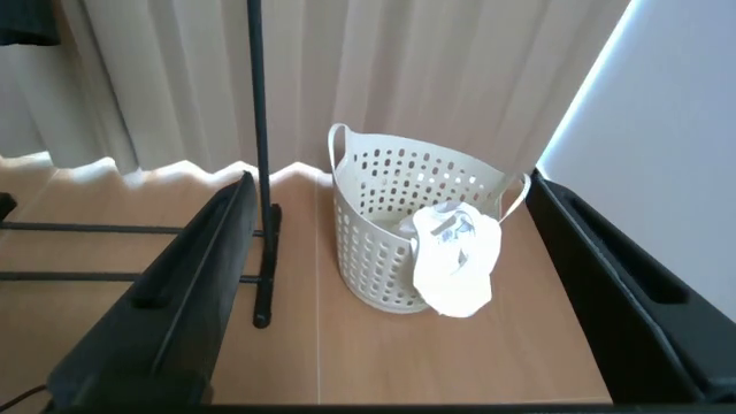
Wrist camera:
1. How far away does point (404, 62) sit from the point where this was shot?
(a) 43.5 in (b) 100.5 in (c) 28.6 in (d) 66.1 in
a
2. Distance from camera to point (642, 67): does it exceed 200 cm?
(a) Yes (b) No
b
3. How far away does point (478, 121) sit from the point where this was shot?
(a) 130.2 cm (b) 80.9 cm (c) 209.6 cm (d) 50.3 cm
a
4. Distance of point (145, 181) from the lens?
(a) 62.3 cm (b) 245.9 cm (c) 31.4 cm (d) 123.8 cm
d
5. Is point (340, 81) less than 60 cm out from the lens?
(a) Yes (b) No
b
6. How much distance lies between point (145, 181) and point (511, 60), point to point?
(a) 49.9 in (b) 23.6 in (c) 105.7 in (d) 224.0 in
a
